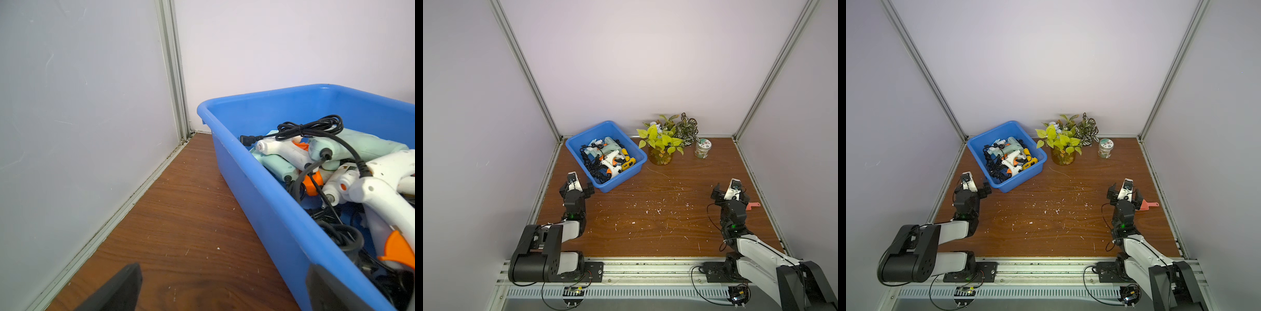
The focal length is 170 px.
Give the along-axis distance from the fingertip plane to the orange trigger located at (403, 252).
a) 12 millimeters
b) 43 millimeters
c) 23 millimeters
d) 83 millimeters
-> b)
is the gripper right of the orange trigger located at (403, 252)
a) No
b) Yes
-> a)
